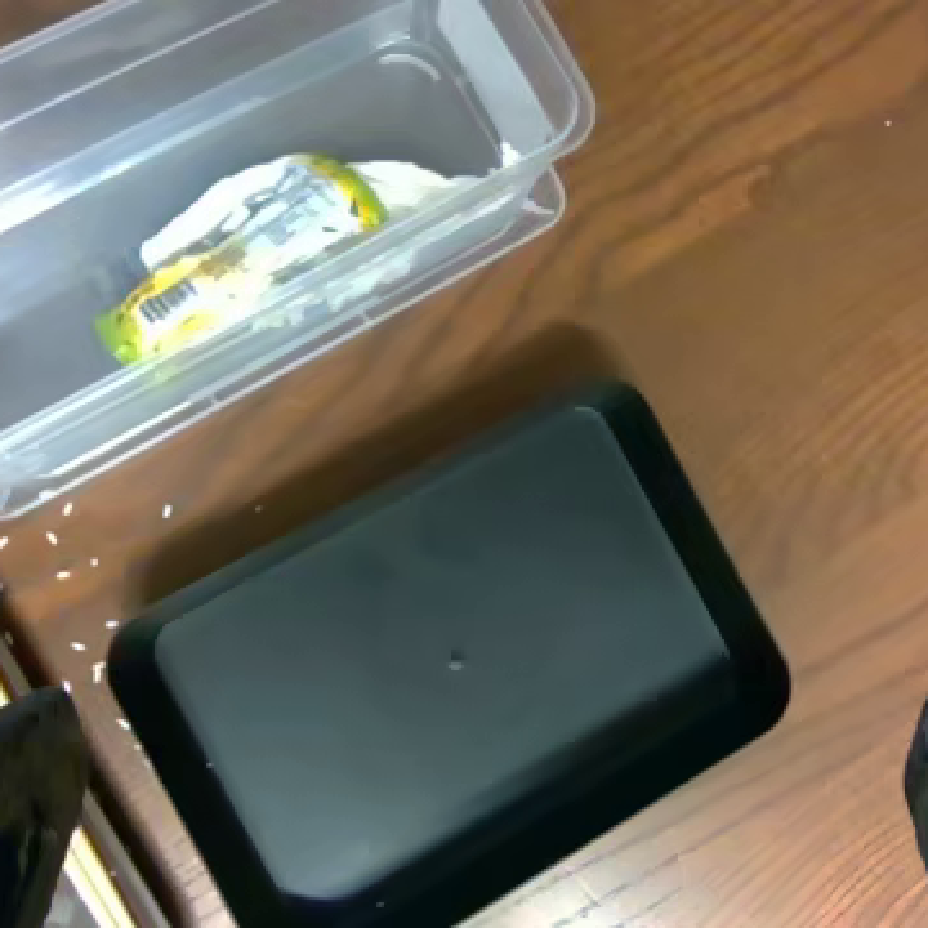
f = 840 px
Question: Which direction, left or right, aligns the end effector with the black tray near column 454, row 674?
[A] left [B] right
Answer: A

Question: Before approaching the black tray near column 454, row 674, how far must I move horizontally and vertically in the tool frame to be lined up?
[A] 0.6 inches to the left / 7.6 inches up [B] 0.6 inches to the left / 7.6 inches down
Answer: B

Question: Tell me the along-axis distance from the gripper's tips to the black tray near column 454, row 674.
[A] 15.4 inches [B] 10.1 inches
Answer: B

